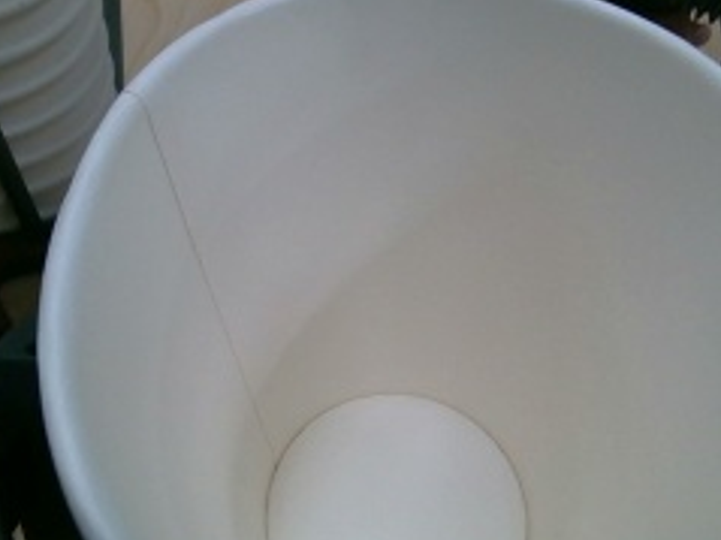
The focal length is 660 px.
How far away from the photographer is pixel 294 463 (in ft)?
0.48

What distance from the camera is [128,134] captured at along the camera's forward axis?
0.236 ft

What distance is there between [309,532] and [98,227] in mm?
91

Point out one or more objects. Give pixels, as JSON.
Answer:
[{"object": "paper cup", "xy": [469, 291]}]

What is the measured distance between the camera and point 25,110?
0.603 ft

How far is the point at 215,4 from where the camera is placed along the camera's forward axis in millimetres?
320

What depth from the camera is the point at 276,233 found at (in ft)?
0.32

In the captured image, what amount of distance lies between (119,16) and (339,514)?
0.583ft

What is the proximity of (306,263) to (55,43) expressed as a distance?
0.12 metres

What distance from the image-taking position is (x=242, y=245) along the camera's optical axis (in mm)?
96

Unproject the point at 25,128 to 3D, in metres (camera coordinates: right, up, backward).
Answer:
(-0.097, 0.041, -0.188)

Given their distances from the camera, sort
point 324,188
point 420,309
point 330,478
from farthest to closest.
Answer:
point 330,478 → point 420,309 → point 324,188

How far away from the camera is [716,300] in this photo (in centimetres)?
7.8

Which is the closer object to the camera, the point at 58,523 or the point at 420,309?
the point at 58,523

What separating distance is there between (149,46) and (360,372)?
0.724ft

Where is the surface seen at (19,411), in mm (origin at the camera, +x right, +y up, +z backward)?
(-37, -15, -71)

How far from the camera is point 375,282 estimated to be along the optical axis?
0.369 feet
